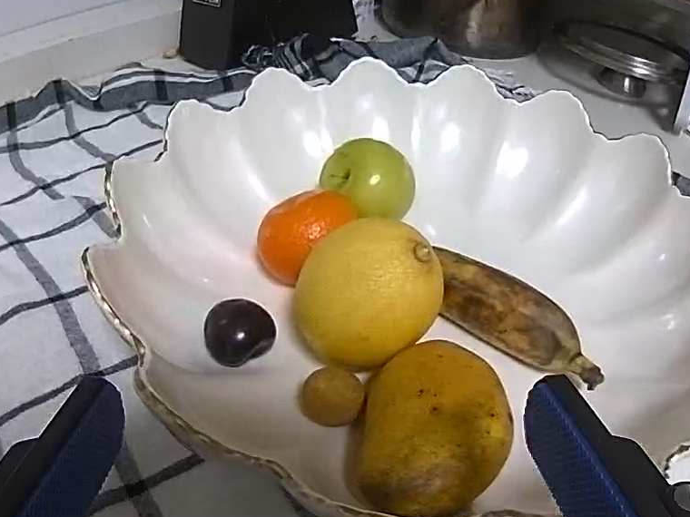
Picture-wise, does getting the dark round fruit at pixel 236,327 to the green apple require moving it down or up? up
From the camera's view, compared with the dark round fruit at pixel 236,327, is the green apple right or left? right
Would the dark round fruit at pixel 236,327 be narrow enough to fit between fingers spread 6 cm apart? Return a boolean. true
